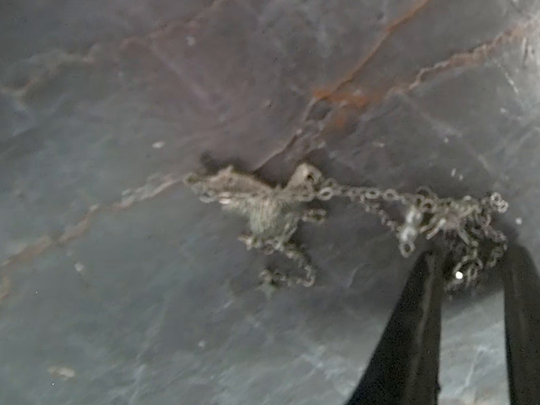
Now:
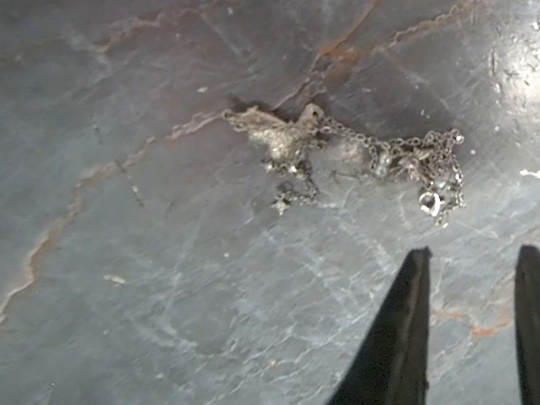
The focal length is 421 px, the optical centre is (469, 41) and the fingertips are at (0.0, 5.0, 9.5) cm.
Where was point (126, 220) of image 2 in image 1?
[70, 303]
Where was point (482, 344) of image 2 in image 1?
out of view
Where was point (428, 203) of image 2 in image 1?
[458, 283]
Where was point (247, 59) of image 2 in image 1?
[217, 106]
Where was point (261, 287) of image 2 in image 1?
[247, 380]
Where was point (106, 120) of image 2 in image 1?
[33, 184]
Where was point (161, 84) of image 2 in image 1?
[103, 138]
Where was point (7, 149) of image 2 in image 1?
out of view
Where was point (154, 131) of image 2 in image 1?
[98, 196]
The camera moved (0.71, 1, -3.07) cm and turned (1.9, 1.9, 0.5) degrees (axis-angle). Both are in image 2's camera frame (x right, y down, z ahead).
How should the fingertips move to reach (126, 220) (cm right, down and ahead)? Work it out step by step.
In image 1: (70, 303)
Lens distortion: small
With the camera's turn undone = (70, 303) rotated by (-1.9, -1.9, -0.5) degrees = (36, 336)
Parallax in y = 336 - 220 = 116 px
Pixels from centre = 336 - 41 = 295 px
Depth = (focal length * move down - pixels from centre * move ahead) / parallax = (421 * 1 - 295 * (-3.07)) / 116 = (421 - (-905.65)) / 116 = 1326.65 / 116 = 11.4 cm
Right of the camera ≈ -9.3 cm
Down from the camera ≈ 4.6 cm
From the fingertips = (right, down, depth) - fingertips = (-9.3, 4.6, 11.4) - (0.0, 5.0, 9.5) = (-9.3, -0.4, 1.9) cm
Between the fingers? no
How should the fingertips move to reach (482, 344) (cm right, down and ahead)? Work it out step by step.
In image 1: out of view, so can't triangulate
Depth by eye ≈ 14.3 cm
Right of the camera ≈ 0.4 cm
Down from the camera ≈ 9.7 cm
From the fingertips = (right, down, depth) - fingertips = (0.4, 9.7, 14.3) - (0.0, 5.0, 9.5) = (0.4, 4.7, 4.8) cm
Between the fingers? no
